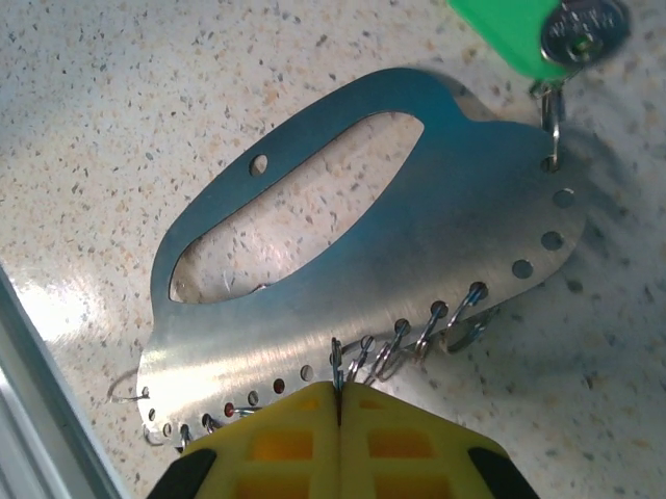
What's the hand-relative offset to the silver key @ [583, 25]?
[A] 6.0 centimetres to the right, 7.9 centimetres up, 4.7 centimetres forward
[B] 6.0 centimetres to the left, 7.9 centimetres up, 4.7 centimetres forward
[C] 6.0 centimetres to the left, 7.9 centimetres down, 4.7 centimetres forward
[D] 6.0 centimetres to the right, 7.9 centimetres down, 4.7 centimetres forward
[A] 6.0 centimetres to the right, 7.9 centimetres up, 4.7 centimetres forward
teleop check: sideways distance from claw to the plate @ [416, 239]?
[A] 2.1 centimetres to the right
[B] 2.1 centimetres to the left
[A] 2.1 centimetres to the right
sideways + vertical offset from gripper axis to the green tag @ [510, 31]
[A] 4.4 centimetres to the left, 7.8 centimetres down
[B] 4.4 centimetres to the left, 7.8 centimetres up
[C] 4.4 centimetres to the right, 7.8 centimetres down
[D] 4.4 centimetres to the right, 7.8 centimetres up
[D] 4.4 centimetres to the right, 7.8 centimetres up
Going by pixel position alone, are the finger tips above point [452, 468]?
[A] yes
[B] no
[A] yes
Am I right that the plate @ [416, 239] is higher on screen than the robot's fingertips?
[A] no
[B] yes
[B] yes
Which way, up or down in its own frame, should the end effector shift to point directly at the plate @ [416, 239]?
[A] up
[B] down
[A] up
